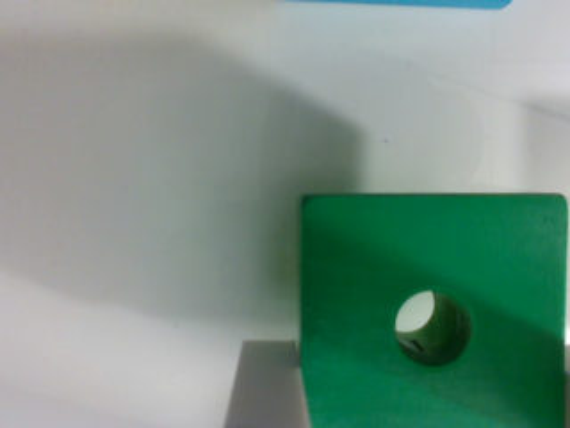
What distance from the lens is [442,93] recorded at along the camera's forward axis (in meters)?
0.175

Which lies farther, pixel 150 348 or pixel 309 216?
pixel 150 348

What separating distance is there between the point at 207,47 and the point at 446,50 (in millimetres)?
75

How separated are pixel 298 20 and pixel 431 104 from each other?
5.0 centimetres

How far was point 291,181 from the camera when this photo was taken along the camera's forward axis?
0.578 ft

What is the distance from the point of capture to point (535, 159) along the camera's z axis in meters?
0.177

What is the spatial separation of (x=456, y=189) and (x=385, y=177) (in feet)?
0.077

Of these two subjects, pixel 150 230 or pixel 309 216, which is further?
pixel 150 230

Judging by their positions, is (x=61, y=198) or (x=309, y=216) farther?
(x=61, y=198)

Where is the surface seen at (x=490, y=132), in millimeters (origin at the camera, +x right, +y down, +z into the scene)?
(65, -26, 176)

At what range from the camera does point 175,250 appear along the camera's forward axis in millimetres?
177

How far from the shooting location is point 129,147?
0.175 meters

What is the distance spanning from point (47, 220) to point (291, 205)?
78 mm

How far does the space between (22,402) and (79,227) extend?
61 millimetres

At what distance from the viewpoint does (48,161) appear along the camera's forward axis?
17.5cm

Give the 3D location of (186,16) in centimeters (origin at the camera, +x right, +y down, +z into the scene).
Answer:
(-3.1, -6.1, 17.2)

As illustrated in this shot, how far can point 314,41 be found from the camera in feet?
0.568

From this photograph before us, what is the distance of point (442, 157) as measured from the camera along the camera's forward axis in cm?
17.6

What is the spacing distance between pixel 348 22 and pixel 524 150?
0.229 ft

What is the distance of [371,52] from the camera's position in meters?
0.174

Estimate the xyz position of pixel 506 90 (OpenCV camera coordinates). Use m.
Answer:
(0.070, -0.039, 0.175)
